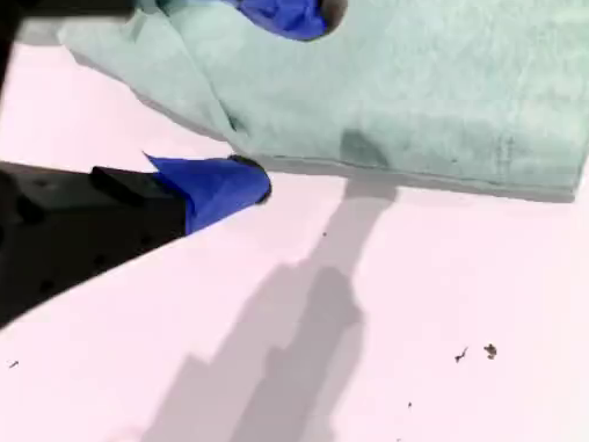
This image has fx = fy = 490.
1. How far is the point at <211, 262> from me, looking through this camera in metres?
0.186 m
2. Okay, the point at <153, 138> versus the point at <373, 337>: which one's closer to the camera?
the point at <373, 337>
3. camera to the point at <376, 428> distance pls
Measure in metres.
0.132 m
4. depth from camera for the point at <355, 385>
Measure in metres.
0.140 m
